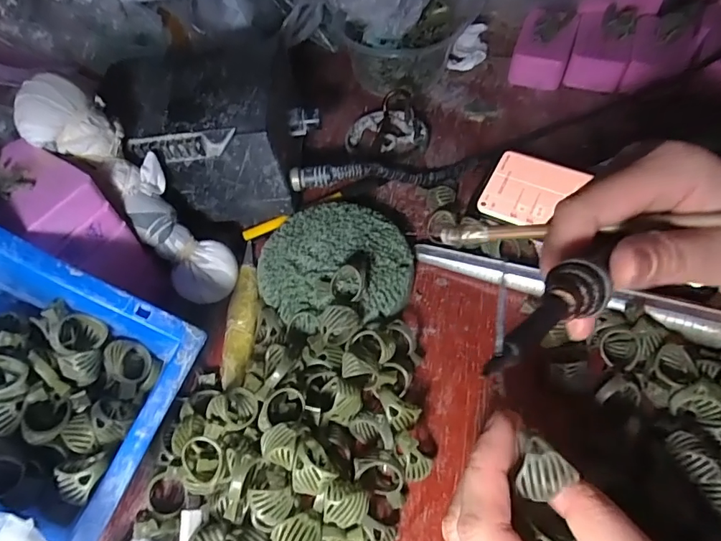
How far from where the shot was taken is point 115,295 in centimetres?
23.3

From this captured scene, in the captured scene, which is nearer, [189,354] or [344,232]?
[189,354]

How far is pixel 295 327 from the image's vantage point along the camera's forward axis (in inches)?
11.79

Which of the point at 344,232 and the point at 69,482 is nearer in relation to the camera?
the point at 69,482

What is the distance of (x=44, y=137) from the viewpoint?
0.835 ft

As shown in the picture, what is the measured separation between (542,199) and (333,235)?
15.9 centimetres

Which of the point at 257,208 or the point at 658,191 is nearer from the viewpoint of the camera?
the point at 658,191

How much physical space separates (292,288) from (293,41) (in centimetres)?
24.2

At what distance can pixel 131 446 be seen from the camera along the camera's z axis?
0.704ft

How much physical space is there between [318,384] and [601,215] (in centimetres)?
17.0

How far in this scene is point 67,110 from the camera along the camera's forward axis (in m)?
0.255

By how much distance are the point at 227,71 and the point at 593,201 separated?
258 mm

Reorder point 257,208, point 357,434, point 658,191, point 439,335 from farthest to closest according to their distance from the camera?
point 257,208 > point 439,335 > point 357,434 > point 658,191

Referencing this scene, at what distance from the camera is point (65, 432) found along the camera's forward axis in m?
0.242

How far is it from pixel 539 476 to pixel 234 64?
315 mm

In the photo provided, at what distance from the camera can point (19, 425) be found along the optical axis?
0.739 feet

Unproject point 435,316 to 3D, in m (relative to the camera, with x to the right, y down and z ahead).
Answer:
(0.050, 0.031, 0.316)

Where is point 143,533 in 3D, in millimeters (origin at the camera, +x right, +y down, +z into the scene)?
(-106, 127, 223)

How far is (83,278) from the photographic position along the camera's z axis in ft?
0.748

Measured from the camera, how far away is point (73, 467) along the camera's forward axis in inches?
9.11

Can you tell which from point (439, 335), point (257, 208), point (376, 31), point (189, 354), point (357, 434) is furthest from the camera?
point (376, 31)

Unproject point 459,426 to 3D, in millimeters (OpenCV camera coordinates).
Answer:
(58, 91, 278)

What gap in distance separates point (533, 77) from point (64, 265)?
41.1cm
